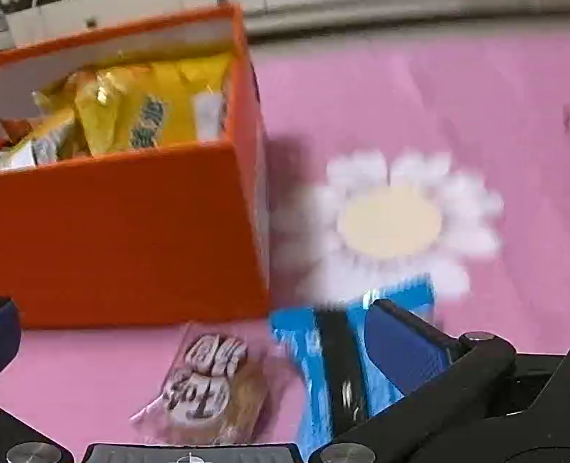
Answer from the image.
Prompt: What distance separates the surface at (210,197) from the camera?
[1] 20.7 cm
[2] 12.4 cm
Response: 1

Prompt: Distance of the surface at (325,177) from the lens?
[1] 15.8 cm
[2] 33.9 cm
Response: 2

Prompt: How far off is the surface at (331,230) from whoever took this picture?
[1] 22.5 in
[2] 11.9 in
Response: 2

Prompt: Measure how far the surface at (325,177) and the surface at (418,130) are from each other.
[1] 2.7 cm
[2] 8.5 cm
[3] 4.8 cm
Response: 2

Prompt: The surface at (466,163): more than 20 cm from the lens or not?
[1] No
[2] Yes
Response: 2

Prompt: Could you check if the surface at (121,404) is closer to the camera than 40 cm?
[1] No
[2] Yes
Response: 2

